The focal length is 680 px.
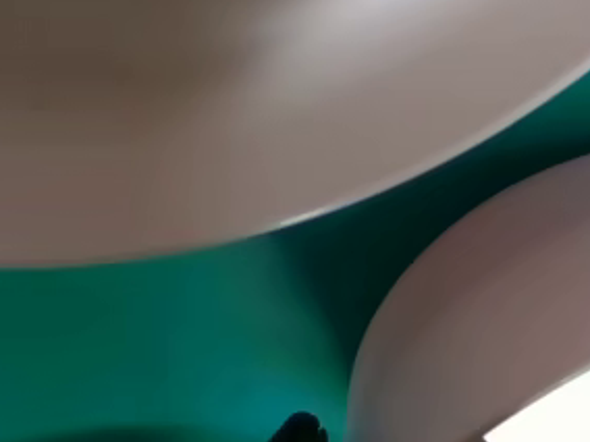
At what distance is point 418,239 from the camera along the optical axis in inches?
4.53

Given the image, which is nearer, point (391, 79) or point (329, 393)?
point (391, 79)

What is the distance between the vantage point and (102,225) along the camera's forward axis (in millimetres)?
87

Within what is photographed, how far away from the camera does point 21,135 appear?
9.0cm

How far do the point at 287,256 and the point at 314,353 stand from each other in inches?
0.94

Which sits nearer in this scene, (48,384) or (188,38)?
(188,38)

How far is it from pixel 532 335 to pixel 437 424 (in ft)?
0.05

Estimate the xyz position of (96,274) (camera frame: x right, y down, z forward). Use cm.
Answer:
(-3.2, 0.9, 11.6)

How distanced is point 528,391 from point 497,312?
0.01 m

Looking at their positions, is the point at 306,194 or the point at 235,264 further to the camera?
the point at 235,264

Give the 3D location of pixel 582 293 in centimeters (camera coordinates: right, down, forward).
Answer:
(3.4, 0.9, 7.7)

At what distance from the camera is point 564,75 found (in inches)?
2.86

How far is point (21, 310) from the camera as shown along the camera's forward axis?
4.72 inches

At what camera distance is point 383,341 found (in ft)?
0.36

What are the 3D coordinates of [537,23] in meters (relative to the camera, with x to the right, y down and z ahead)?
(0.028, -0.023, 0.075)

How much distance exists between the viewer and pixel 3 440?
0.14 meters

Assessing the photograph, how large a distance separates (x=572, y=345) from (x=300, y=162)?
39mm

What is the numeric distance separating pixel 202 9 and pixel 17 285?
0.192 feet

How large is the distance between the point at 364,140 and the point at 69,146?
0.123ft

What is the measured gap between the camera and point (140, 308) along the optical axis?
0.396 ft

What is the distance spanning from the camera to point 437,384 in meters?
0.09
